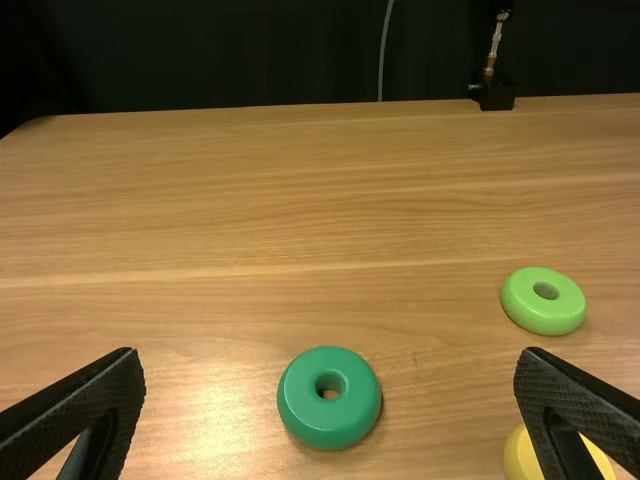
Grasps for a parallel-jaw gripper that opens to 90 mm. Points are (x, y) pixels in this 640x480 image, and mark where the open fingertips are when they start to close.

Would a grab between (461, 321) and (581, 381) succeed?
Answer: No

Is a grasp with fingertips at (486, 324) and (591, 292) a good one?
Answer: Yes

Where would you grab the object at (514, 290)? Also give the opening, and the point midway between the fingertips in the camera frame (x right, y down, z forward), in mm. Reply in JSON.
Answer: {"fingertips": [[486, 283], [597, 334]], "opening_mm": 75, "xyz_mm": [151, 49, 272]}

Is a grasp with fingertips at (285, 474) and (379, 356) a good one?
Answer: Yes

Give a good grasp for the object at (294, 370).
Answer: [[260, 405], [396, 401]]

